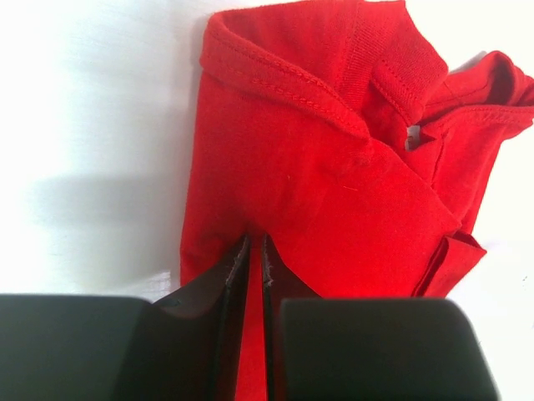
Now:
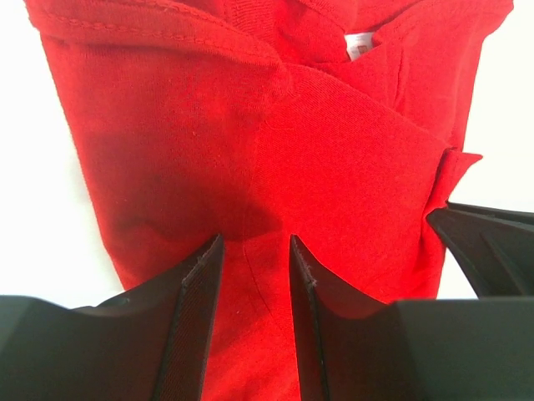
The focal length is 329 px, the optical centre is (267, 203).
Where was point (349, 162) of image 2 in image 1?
[383, 223]
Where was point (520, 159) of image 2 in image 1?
[516, 246]
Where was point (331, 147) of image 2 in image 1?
[372, 208]
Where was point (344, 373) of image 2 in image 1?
on the gripper
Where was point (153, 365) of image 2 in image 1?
on the gripper
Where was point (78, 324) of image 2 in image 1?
on the gripper
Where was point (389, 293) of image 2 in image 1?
hidden
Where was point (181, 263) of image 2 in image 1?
on the gripper
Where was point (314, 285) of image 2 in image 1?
on the gripper
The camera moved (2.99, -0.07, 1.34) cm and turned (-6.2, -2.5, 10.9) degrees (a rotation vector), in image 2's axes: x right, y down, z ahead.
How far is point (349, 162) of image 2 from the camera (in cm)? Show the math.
Same point in image 1: (383, 223)
Lens distortion: small
Corrected for the turn = (383, 223) rotated by (6.2, 2.5, -10.9) degrees = (398, 163)
Parallax in x = 398 - 349 = 49 px
Pixels from centre = 398 - 267 = 131 px
Depth = (focal length × move right - pixels from centre × move ahead) / parallax = (329 × 2.99 - 131 × 1.34) / 49 = (983.71 - 175.54) / 49 = 808.17 / 49 = 16.5 cm
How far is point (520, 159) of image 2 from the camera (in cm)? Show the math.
Same point in image 1: (516, 246)
Lens distortion: small
Corrected for the turn = (516, 246) rotated by (6.2, 2.5, -10.9) degrees = (540, 160)
Parallax in x = 540 - 520 = 20 px
Pixels from centre = 540 - 267 = 273 px
Depth = (focal length × move right - pixels from centre × move ahead) / parallax = (329 × 2.99 - 273 × 1.34) / 20 = (983.71 - 365.82) / 20 = 617.89 / 20 = 30.9 cm
